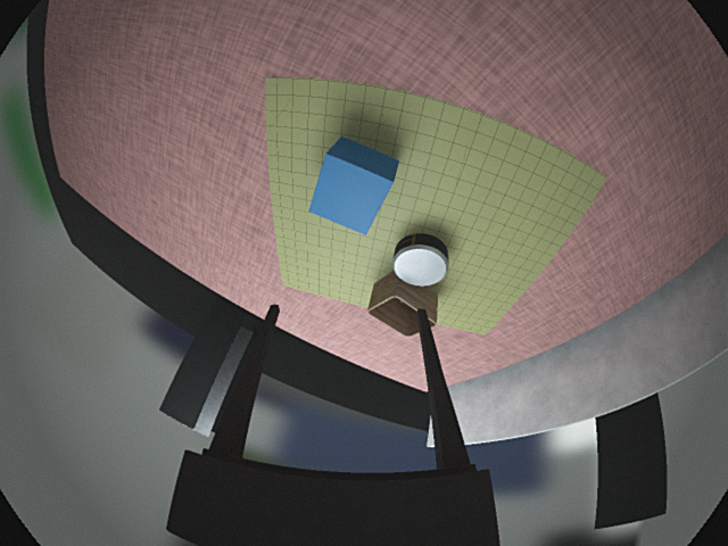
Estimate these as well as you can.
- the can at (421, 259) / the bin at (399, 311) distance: 16 centimetres
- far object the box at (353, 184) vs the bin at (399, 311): the bin
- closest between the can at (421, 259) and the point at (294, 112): the point at (294, 112)
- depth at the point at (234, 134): 31 centimetres
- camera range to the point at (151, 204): 45 centimetres
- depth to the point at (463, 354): 62 centimetres
